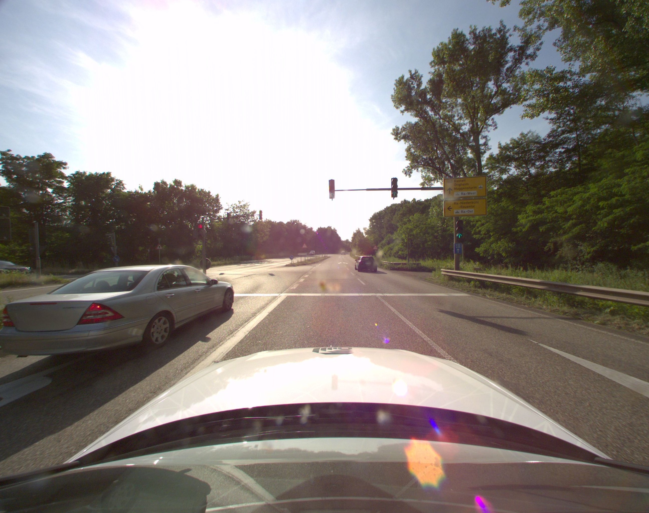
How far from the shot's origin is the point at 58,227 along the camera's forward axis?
35.9 metres

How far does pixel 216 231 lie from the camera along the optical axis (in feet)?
164

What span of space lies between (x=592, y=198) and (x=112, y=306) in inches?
910

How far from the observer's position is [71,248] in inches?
1379

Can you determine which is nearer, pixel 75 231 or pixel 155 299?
pixel 155 299

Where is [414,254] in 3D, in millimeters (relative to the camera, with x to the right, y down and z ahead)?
(14110, -27, 39942)

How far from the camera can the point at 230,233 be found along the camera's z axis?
55071 mm

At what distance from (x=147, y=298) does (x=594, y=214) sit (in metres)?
24.3

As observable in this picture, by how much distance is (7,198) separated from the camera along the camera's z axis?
110ft

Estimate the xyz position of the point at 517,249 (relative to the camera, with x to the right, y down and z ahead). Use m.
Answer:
(19.10, -0.56, 24.60)

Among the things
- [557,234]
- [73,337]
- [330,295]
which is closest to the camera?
[73,337]

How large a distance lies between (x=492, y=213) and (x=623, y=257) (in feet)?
40.0

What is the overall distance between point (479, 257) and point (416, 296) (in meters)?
27.1

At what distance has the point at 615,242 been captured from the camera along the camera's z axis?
15694 mm

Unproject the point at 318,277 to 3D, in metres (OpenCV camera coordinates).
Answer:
(-0.75, 1.49, 16.63)

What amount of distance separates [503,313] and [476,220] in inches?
1139

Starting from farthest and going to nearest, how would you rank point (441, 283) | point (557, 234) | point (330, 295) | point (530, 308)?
point (557, 234), point (441, 283), point (330, 295), point (530, 308)

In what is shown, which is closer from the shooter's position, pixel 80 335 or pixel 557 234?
pixel 80 335

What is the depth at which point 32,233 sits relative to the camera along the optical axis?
14.3 meters

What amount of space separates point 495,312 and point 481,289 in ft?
14.7

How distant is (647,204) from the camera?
46.4ft

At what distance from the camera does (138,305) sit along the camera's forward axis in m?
3.80
